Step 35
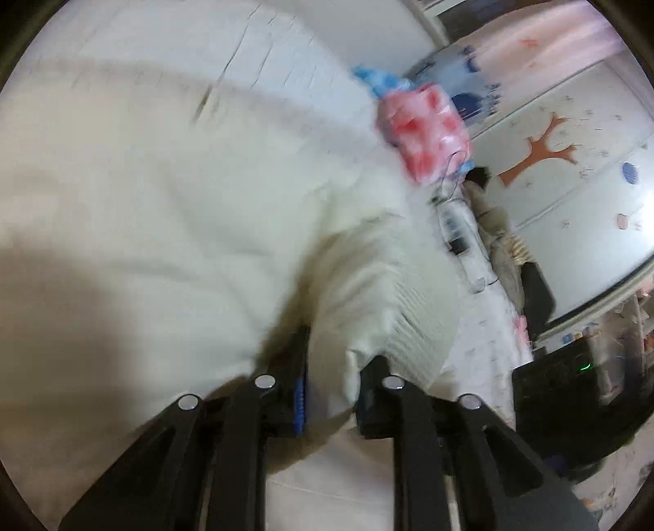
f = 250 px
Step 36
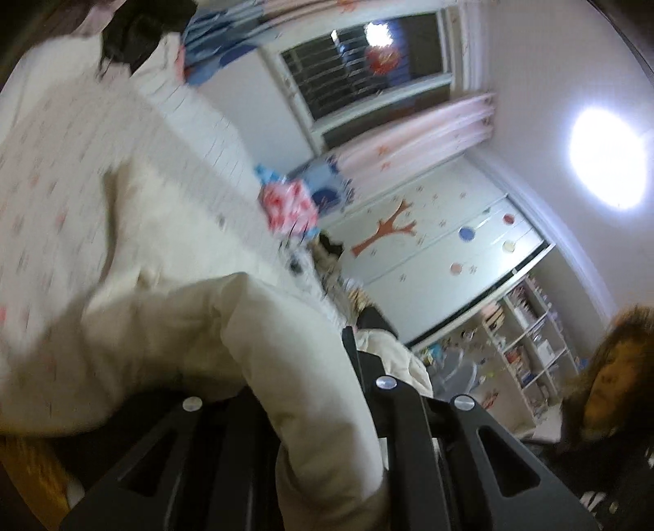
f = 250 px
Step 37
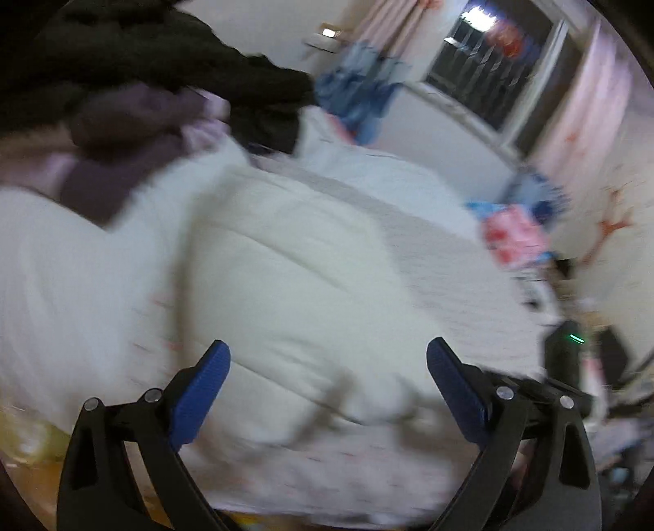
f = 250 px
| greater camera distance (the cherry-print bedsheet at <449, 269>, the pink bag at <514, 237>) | the pink bag |
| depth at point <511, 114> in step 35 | 954mm |
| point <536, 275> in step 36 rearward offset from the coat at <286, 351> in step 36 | 1640mm |
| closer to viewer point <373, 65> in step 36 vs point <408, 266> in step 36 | point <373, 65> in step 36 |
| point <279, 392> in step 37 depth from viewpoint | 131mm |
